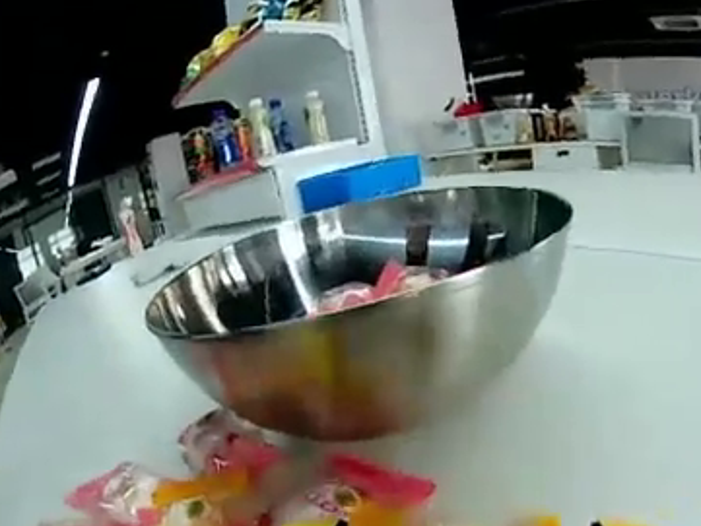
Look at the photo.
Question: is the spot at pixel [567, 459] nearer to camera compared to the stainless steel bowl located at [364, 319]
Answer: No.

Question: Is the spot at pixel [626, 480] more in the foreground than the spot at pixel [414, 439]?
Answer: Yes.

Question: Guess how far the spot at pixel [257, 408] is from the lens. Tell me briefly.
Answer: It's 12.9 cm away.

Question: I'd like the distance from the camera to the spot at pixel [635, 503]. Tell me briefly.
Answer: Maybe 9.6 cm.

